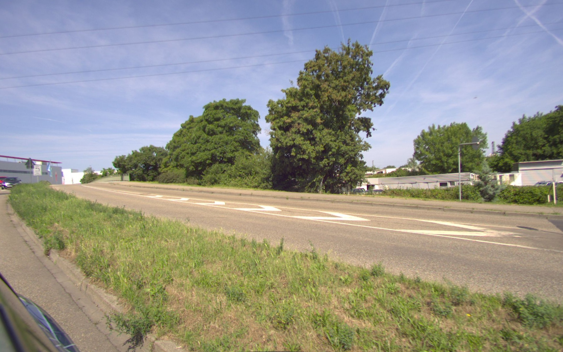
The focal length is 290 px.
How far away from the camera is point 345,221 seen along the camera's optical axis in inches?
348

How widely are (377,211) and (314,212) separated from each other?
280cm

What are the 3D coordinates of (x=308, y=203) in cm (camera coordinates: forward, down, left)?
(1437, 138, -156)

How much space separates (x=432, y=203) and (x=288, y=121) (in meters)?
10.0

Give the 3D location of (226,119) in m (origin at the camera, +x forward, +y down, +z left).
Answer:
(33.35, -6.14, 5.73)

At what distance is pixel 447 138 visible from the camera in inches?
1818

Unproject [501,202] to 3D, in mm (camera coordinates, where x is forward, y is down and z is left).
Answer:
(13526, 1232, -10368)

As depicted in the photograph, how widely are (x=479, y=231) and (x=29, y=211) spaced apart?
12884mm

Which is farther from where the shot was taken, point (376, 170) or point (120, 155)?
point (120, 155)

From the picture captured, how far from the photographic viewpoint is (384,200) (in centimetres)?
1467

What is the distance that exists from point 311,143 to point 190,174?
1967 cm

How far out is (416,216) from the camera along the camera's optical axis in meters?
10.2

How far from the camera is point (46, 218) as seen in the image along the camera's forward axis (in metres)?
8.59

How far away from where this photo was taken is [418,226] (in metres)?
7.81

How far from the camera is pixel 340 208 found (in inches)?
490

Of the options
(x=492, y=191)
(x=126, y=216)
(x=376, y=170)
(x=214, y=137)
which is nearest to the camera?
(x=126, y=216)

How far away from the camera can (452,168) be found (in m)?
45.5

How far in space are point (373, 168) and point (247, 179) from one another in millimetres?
10701

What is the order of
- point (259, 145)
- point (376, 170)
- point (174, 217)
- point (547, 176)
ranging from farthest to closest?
point (547, 176) > point (259, 145) > point (376, 170) > point (174, 217)

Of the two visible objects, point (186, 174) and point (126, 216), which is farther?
point (186, 174)

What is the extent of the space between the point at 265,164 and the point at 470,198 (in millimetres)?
14435

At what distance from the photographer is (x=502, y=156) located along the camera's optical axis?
67.2 metres

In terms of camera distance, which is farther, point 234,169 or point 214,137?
point 214,137
